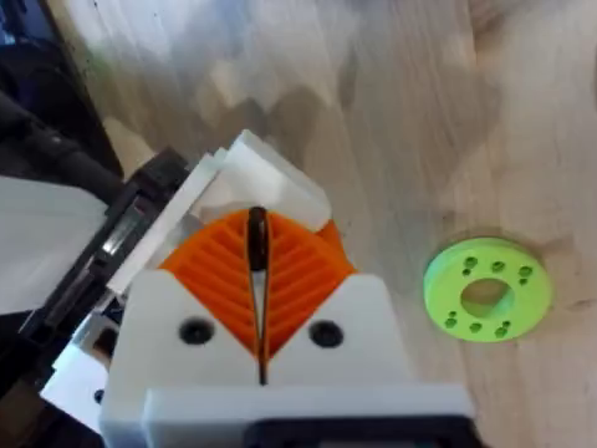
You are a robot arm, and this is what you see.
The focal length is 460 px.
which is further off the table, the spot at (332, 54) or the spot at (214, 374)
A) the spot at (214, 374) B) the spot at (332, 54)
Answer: A
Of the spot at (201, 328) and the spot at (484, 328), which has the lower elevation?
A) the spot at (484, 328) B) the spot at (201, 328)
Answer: A
